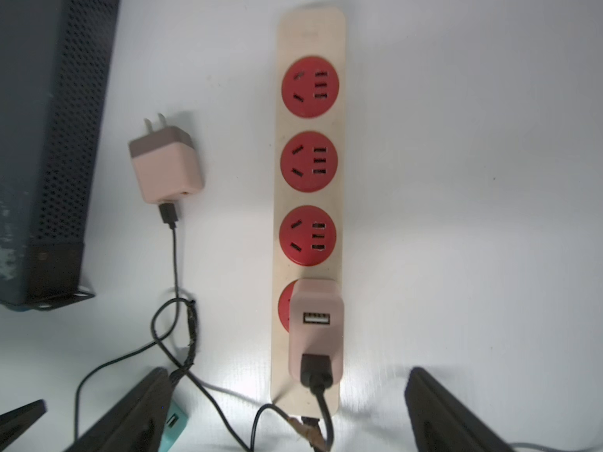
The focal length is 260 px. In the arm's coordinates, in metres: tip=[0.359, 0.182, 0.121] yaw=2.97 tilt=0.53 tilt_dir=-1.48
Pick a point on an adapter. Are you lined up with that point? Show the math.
Adapter: at (163, 153)
Going straight down, the gripper lands at: (297, 348)
Gap right in the picture ≈ -0.103 m
Gap up in the picture ≈ 0.106 m
Picture right, in the arm's axes = (cos(yaw), sin(yaw)) = (cos(2.97), sin(2.97)) = (-0.985, 0.171)
Picture up, in the arm's axes = (-sin(yaw), cos(yaw)) = (-0.171, -0.985)
Move = gap right * picture right + gap up * picture up = -0.103 * (-0.985, 0.171) + 0.106 * (-0.171, -0.985) = (0.083, -0.122) m
Goal = tip + move = (0.359, 0.182) + (0.083, -0.122) = (0.442, 0.060) m
Length of the move = sqrt(0.083^2 + (-0.122)^2) = 0.148 m
Lined up (within 0.02 m)? 0.148 >= 0.02, so no
